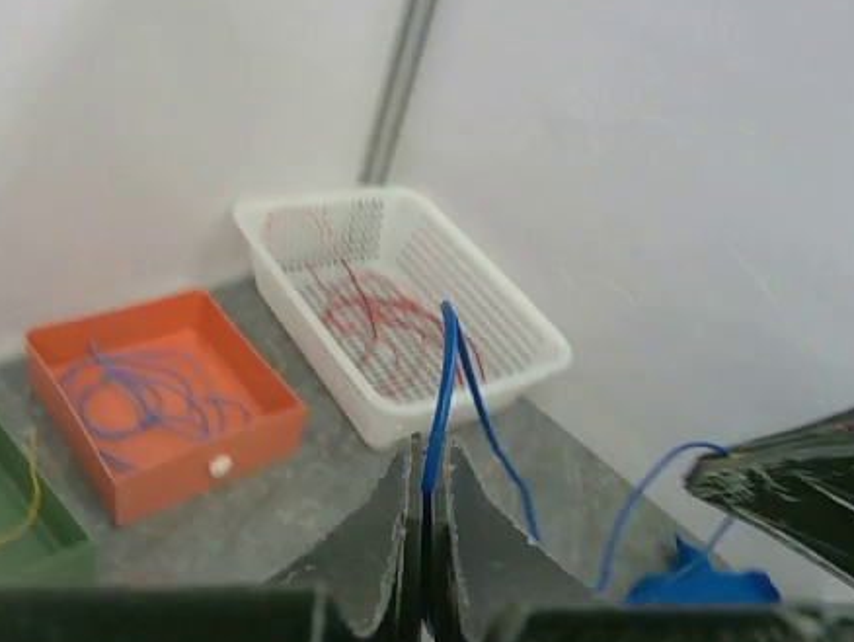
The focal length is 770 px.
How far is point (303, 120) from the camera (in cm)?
87.4
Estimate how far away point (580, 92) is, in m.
0.788
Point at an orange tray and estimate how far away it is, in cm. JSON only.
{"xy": [143, 471], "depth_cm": 61.0}
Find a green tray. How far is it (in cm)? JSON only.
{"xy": [51, 553], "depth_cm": 58.8}
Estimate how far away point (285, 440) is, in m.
0.717
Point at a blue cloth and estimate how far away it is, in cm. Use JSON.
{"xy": [693, 582], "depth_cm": 71.0}
